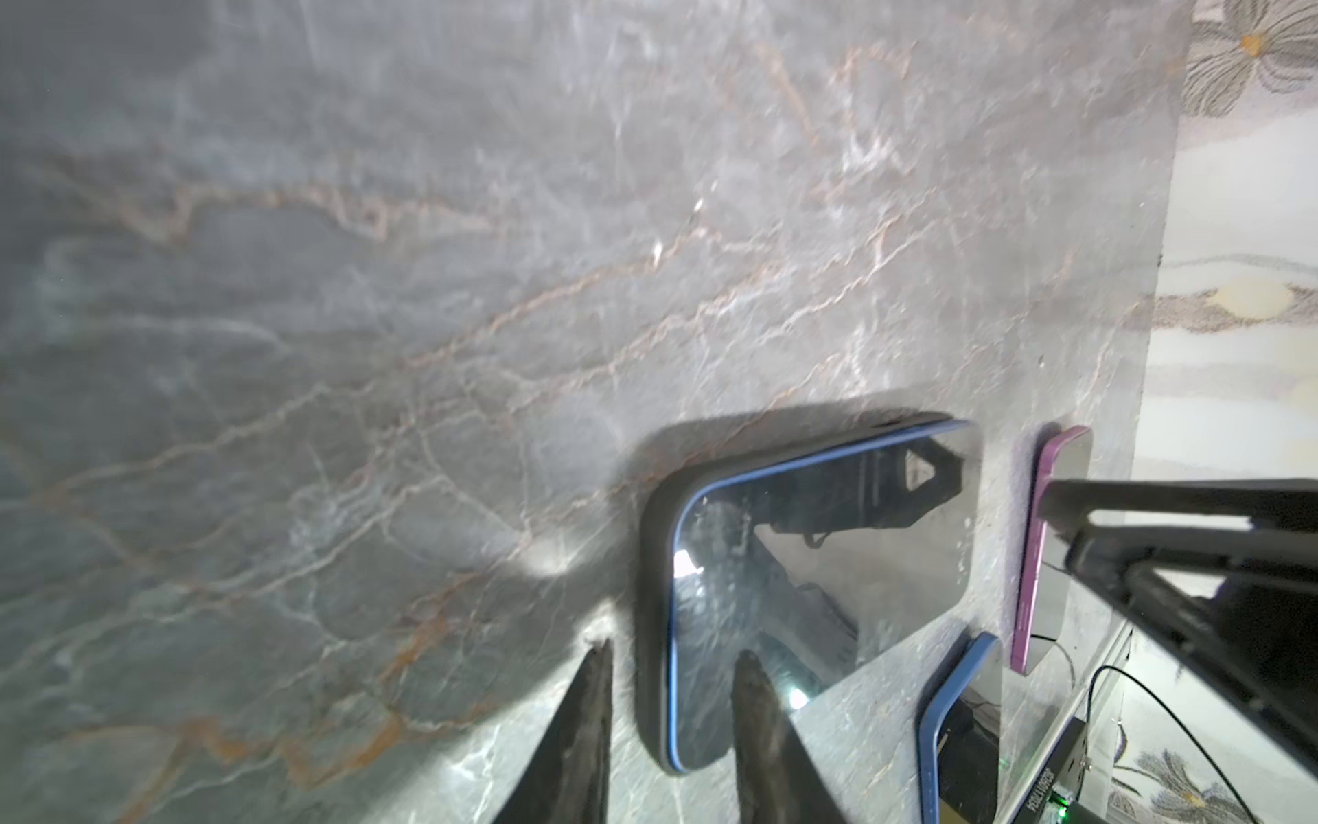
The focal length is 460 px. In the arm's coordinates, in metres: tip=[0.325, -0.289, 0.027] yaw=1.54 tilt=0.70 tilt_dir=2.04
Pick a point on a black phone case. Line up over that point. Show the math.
Black phone case: pixel (652, 571)
Spot straight below the gripper: (618, 623)
Gap right in the image ≈ 0.006 m
Gap up in the image ≈ 0.013 m
Image right, in the arm's axes = (cos(yaw), sin(yaw)) = (cos(1.54), sin(1.54)) = (0.031, 1.000)
Image up, in the arm's axes = (-sin(yaw), cos(yaw)) = (-1.000, 0.031)
Move = gap right · image right + gap up · image up = 0.006 · (0.031, 1.000) + 0.013 · (-1.000, 0.031) = (-0.013, 0.006) m
New position = tip + move = (0.325, -0.289) + (-0.013, 0.006) = (0.312, -0.283) m
Length of the move = √((-0.013)² + 0.006²) = 0.014 m
Lined up before the move (within 0.02 m)? 0.014 < 0.02, so yes
